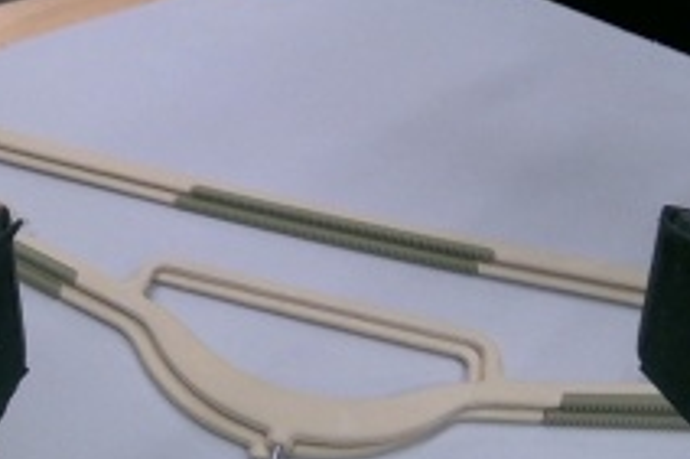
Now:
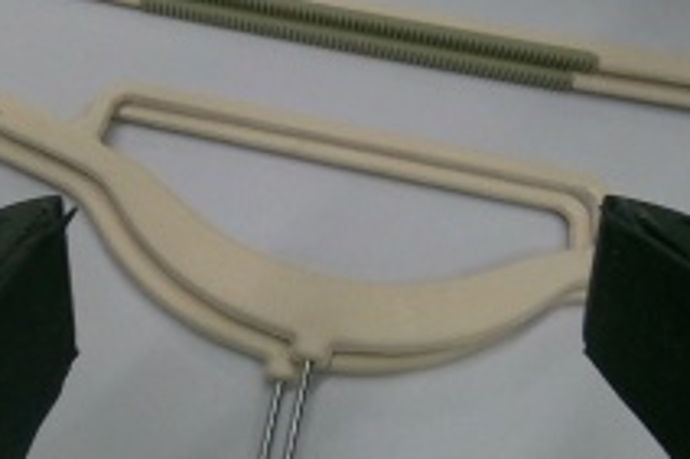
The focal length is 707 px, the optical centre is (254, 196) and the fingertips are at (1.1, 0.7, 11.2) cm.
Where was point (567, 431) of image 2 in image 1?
out of view
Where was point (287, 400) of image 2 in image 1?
out of view
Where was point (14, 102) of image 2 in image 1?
[87, 266]
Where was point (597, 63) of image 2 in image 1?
[494, 255]
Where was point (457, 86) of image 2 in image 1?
[395, 269]
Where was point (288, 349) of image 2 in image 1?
[264, 438]
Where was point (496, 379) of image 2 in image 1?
out of view
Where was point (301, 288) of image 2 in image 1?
[274, 397]
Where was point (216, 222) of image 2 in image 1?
[220, 354]
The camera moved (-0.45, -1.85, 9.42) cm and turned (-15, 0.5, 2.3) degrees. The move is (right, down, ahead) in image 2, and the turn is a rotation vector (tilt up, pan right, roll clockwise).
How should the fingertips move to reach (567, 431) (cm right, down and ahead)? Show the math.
Same point in image 1: out of view, so can't triangulate
Depth ≈ 16.6 cm
Right of the camera = (x - centre x) * depth / focal length = (567 - 254) * 16.6 / 707 = 7.3 cm
Down from the camera = (y - centre y) * depth / focal length = (431 - 196) * 16.6 / 707 = 5.5 cm
From the fingertips = (right, down, depth) - fingertips = (7.3, 5.5, 16.6) - (1.1, 0.7, 11.2) = (6.2, 4.8, 5.4) cm
Between the fingers? no
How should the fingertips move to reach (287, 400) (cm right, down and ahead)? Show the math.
Same point in image 1: out of view, so can't triangulate
Depth ≈ 16.6 cm
Right of the camera = (x - centre x) * depth / focal length = (287 - 254) * 16.6 / 707 = 0.8 cm
Down from the camera = (y - centre y) * depth / focal length = (400 - 196) * 16.6 / 707 = 4.8 cm
From the fingertips = (right, down, depth) - fingertips = (0.8, 4.8, 16.6) - (1.1, 0.7, 11.2) = (-0.3, 4.1, 5.4) cm
Between the fingers? no
